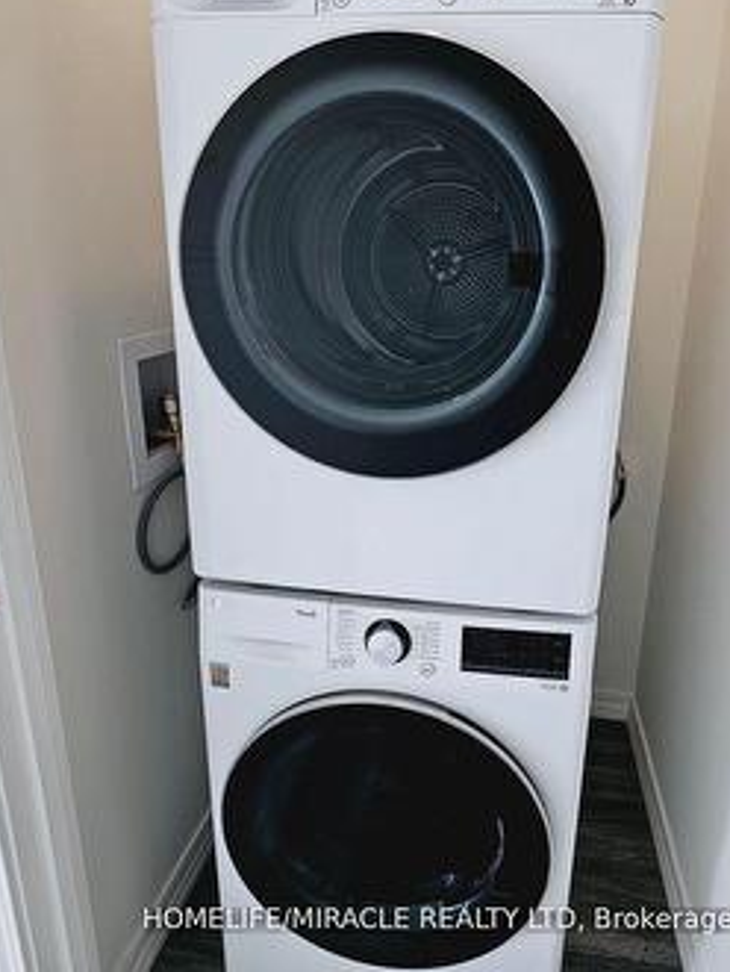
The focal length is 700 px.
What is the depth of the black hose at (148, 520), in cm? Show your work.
Edges: (170, 466), (186, 607)
True span ≈ 26.5 cm
Span in pixels = √((186 - 170)² + (607 - 466)²) = 142 px
Distance from the camera = focal length × true span / span in pixels = 700 × 26.5 / 142 = 130.6 cm
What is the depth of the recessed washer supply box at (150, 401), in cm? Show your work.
Edges: (138, 334), (148, 484)
True span ≈ 27.4 cm
Span in pixels = √((148 - 138)² + (484 - 334)²) = 150 px
Distance from the camera = focal length × true span / span in pixels = 700 × 27.4 / 150 = 127.9 cm
